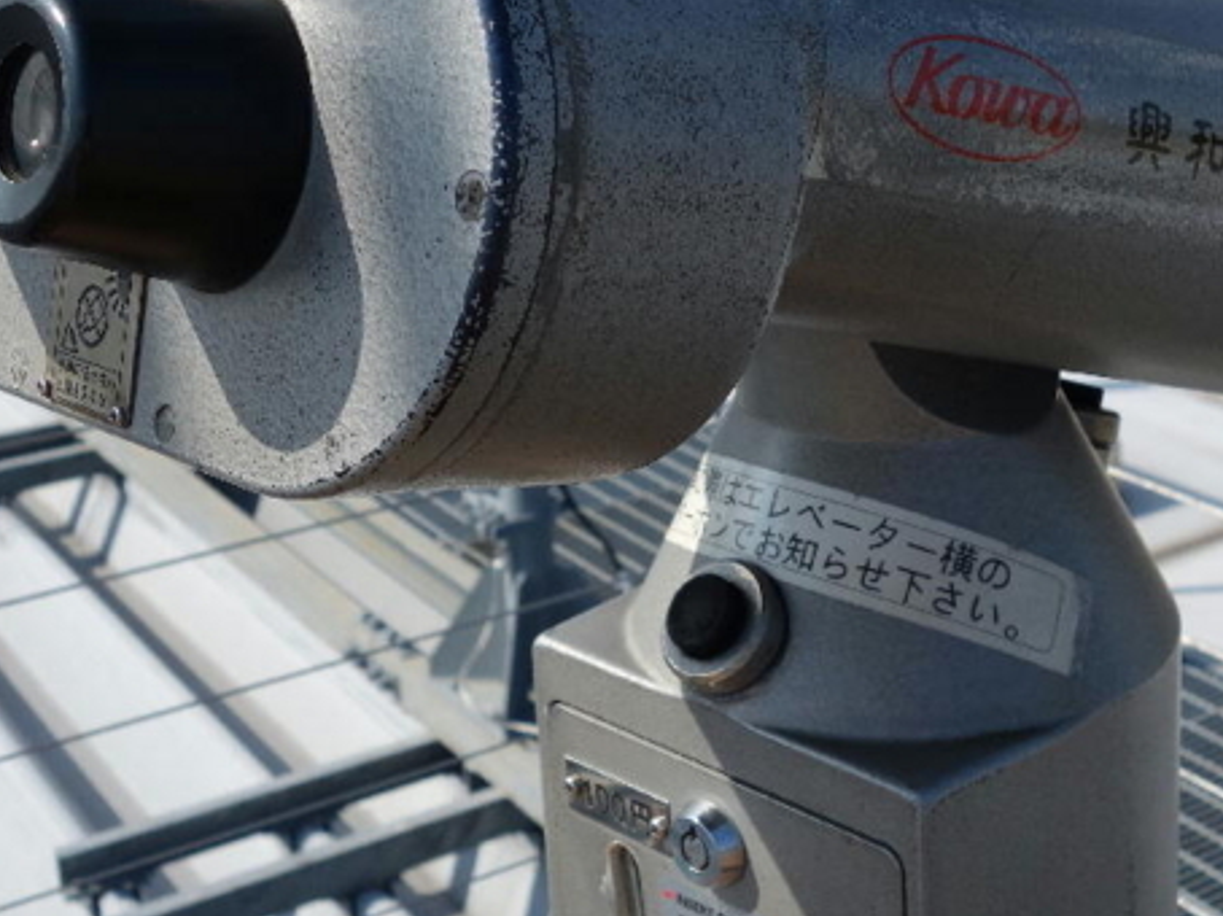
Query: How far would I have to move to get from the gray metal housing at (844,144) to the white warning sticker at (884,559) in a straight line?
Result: 15.7 cm
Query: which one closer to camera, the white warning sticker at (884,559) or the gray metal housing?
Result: The gray metal housing
